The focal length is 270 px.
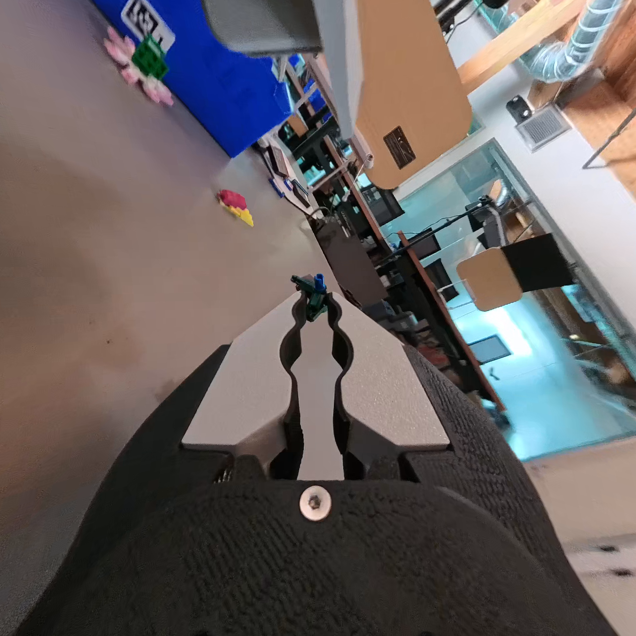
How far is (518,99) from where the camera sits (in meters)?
3.160

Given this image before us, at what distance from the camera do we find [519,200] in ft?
11.336

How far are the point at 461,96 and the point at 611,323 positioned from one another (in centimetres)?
395.8

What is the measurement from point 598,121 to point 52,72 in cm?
467.5

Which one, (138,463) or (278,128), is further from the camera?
(278,128)

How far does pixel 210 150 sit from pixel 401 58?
0.432 meters

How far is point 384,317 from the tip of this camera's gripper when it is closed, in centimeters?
41.6

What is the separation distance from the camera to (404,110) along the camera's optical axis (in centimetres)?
52.0

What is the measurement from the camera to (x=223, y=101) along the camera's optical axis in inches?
12.54

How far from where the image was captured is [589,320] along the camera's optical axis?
3257mm

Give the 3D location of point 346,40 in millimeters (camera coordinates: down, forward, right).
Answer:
(-113, 108, 12)

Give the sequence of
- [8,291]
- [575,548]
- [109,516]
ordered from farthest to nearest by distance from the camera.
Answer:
[575,548] > [8,291] > [109,516]

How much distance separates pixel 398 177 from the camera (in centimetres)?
55.5

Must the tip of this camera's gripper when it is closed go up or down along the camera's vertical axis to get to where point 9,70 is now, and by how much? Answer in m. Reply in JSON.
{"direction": "up", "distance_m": 0.127}

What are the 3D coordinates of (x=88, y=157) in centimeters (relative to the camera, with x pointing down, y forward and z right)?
(-10.2, 17.0, -14.6)

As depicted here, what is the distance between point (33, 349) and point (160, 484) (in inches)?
3.73

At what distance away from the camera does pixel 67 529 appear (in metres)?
0.091

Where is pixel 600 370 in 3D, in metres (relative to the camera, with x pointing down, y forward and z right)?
(0.609, 3.093, 3.277)

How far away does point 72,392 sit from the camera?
0.357 ft

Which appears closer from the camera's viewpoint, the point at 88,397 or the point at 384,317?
the point at 88,397

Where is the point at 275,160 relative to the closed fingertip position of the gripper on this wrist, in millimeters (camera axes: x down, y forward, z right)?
(-283, 349, -80)

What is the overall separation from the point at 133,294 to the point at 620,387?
4.602 metres

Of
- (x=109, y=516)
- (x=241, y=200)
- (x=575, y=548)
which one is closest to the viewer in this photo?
(x=109, y=516)

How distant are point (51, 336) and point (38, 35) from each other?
224 millimetres

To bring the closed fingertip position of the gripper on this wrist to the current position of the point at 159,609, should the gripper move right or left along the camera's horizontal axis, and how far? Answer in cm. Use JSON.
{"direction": "left", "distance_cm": 2.3}

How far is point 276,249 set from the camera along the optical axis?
0.354m

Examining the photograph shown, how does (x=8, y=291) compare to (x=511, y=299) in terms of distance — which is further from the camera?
(x=511, y=299)
